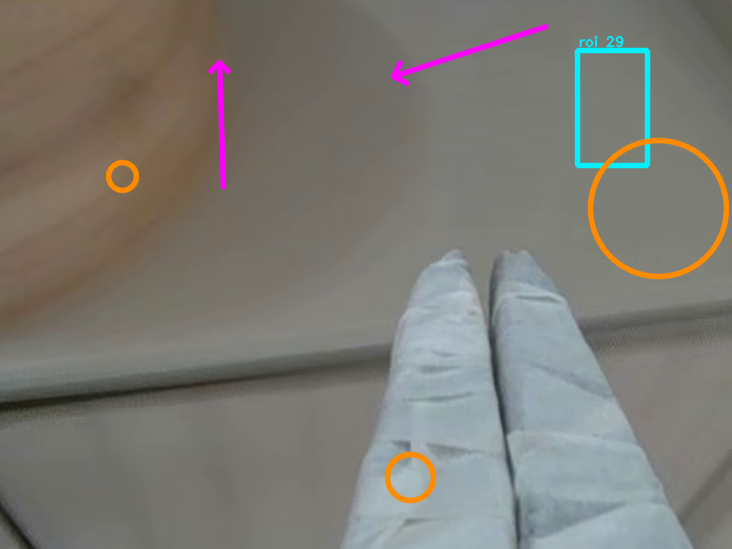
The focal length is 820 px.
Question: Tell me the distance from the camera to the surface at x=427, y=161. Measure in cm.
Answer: around 40.6 cm

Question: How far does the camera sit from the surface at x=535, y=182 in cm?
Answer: around 39.9 cm

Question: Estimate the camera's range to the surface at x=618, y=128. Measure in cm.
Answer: around 42.7 cm

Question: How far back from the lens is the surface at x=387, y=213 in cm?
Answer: around 38.0 cm

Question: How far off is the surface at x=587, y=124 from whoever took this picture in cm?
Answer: around 42.8 cm

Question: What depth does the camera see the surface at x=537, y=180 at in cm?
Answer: around 40.0 cm

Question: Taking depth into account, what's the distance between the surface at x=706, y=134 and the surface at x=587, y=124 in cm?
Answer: around 6.4 cm

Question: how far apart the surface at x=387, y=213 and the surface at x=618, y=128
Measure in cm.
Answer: around 14.2 cm

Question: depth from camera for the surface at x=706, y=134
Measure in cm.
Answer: around 42.4 cm

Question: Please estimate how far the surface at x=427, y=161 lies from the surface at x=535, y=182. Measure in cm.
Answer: around 5.5 cm

